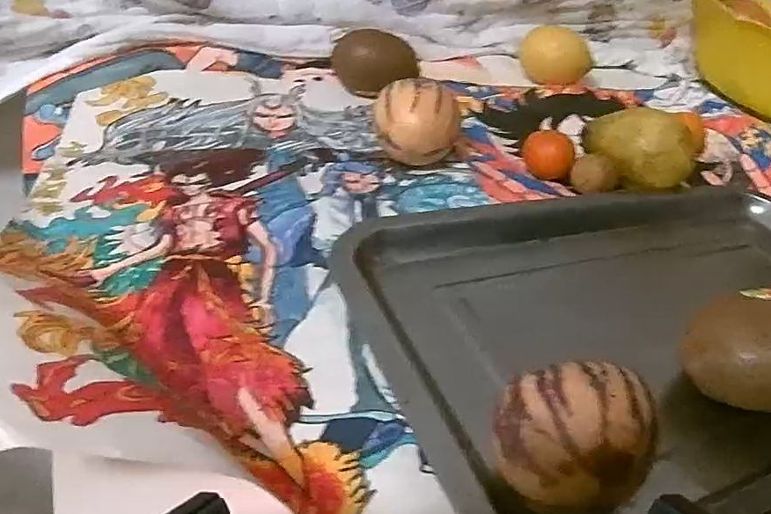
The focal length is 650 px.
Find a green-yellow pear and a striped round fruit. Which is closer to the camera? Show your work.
Green-yellow pear: at (640, 146), depth ≈ 36.8 cm
Striped round fruit: at (573, 439), depth ≈ 17.7 cm
Comparison: 17.7 < 36.8
Closer to the camera: striped round fruit
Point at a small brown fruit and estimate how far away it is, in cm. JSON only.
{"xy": [595, 170], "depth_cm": 37.2}
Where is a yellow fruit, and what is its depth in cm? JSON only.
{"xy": [554, 53], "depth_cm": 50.5}
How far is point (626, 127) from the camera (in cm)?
37.1
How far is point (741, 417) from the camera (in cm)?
25.5
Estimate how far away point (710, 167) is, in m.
0.447
